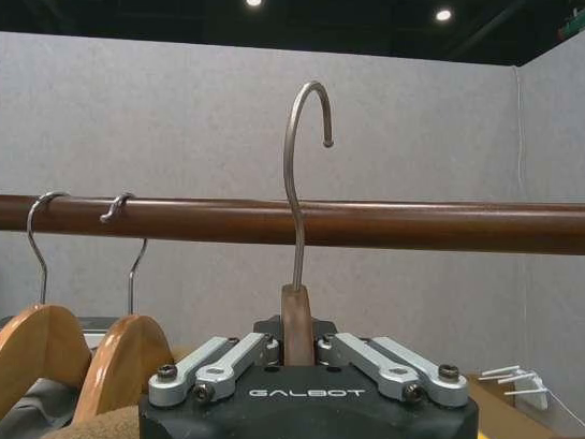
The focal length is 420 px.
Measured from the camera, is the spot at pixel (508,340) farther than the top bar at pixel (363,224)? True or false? True
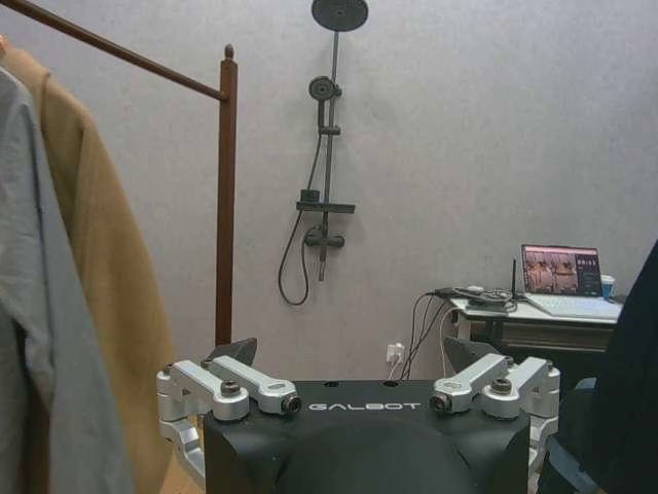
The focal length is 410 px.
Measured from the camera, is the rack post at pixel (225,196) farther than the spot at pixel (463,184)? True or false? False
